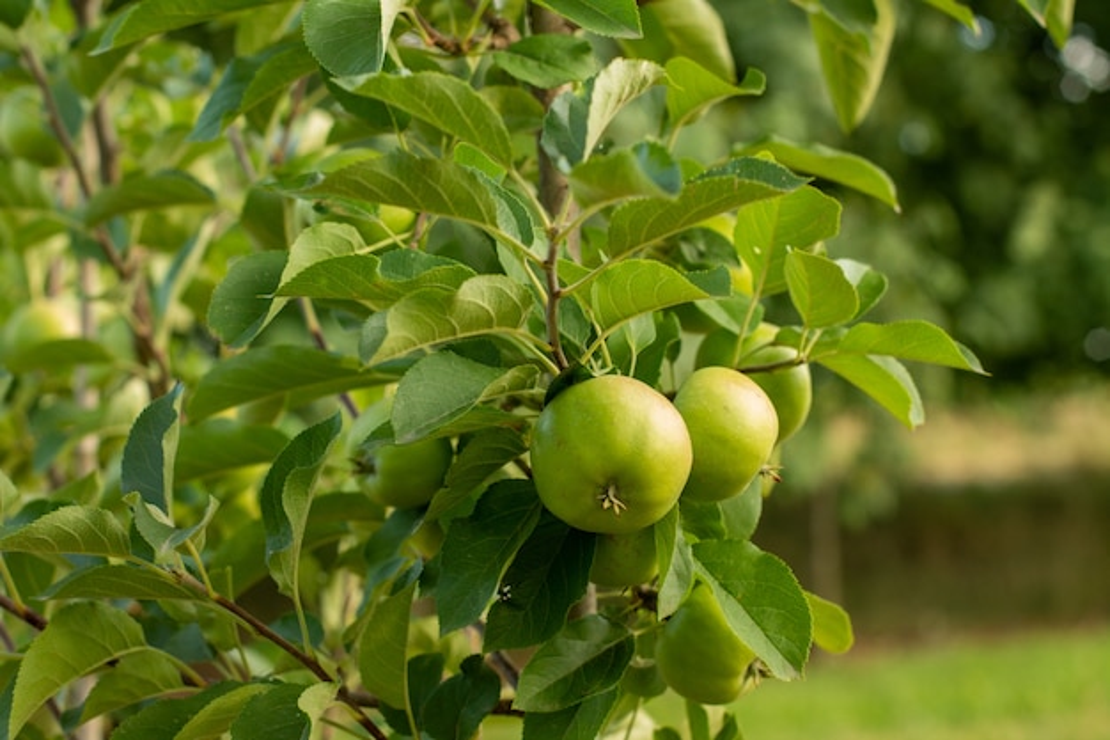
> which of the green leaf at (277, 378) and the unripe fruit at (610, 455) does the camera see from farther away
The green leaf.
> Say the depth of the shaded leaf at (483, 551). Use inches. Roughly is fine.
31 inches.
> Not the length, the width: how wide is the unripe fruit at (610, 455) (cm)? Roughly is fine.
6 centimeters.
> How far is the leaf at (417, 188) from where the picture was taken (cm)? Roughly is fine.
70 centimeters.
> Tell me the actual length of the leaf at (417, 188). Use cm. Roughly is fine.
7 centimeters.
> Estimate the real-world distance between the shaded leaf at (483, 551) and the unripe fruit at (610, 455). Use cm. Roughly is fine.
10 centimeters.
